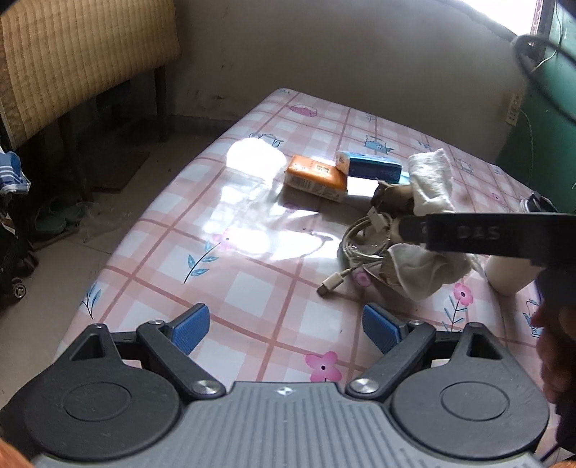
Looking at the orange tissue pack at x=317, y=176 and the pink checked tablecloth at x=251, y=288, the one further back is the orange tissue pack.
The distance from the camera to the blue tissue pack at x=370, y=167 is 29 centimeters.
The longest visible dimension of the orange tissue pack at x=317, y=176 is 7 centimeters.
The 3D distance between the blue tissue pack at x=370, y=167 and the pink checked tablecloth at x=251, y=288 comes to 19 centimeters.
